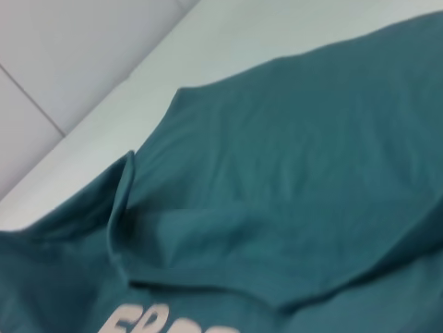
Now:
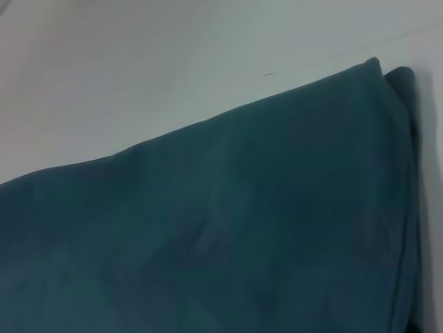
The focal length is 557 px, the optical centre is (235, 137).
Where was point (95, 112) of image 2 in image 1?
[321, 14]
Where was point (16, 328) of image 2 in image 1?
[256, 136]
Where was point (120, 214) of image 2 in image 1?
[344, 68]
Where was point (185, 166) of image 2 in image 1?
[404, 35]
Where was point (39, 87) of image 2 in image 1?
[270, 6]
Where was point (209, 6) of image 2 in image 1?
out of view
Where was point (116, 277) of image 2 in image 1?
[341, 100]
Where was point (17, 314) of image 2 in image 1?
[257, 129]
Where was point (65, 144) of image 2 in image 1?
[294, 37]
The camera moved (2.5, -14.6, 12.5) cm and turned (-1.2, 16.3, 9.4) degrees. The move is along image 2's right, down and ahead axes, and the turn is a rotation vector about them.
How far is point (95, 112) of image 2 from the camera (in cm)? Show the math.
Match in image 1: (321, 14)
Lens distortion: small
Corrected for the turn = (321, 14) rotated by (1.2, -16.3, -9.4) degrees = (140, 2)
Parallax in y = 2 - 112 = -110 px
Pixels from centre = 2 - 137 = -135 px
Depth = (focal length * move down - pixels from centre * move ahead) / parallax = (557 * (-14.6) - (-135) * 12.5) / (-110) = (-8132.2 - (-1687.5)) / (-110) = -6444.7 / (-110) = 58.6 cm
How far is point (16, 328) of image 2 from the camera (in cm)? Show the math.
Match in image 1: (256, 136)
Lens distortion: small
Corrected for the turn = (256, 136) rotated by (1.2, -16.3, -9.4) degrees = (94, 134)
Parallax in y = 134 - 328 = -194 px
Pixels from centre = 134 - 137 = -3 px
Depth = (focal length * move down - pixels from centre * move ahead) / parallax = (557 * (-14.6) - (-3) * 12.5) / (-194) = (-8132.2 - (-37.5)) / (-194) = -8094.7 / (-194) = 41.7 cm
